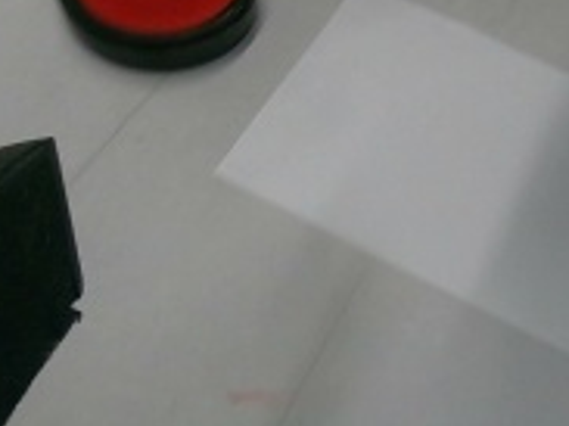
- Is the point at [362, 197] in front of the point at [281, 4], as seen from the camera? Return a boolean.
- true
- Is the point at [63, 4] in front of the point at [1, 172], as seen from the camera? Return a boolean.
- false
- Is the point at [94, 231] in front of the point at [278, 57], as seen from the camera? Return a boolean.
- true
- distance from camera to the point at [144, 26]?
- 9.1 inches
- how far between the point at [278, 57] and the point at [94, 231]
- 3.5 inches
